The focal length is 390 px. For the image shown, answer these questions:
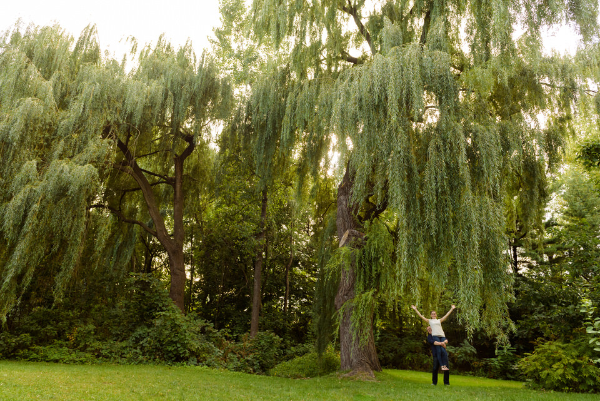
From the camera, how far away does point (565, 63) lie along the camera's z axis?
731cm

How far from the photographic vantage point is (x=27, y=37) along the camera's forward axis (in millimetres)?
8523

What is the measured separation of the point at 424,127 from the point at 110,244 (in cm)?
947

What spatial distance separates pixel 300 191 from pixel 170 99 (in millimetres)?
3818

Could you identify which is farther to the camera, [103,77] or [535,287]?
[535,287]

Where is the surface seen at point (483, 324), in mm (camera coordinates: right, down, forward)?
(2568, 1733, 5391)

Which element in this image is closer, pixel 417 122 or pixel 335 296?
pixel 417 122

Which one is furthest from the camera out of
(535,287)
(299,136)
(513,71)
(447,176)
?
(535,287)

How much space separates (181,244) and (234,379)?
4879mm

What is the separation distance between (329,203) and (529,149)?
491cm

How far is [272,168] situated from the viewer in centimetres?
939

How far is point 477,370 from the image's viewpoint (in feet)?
40.4

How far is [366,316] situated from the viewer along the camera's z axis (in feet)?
21.0

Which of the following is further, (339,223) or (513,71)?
(339,223)

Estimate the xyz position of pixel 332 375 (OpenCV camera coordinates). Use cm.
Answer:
(65, 354, 782)

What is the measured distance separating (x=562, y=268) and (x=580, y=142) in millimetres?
5364

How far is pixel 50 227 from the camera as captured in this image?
7109 mm

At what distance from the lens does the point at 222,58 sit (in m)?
18.4

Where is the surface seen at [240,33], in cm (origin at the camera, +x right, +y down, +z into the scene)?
(-282, -796, 1836)

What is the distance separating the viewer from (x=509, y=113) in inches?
276

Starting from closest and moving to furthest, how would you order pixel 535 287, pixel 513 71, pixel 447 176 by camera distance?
1. pixel 447 176
2. pixel 513 71
3. pixel 535 287

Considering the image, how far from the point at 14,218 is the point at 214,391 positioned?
15.1 ft

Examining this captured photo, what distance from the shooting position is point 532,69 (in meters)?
7.00
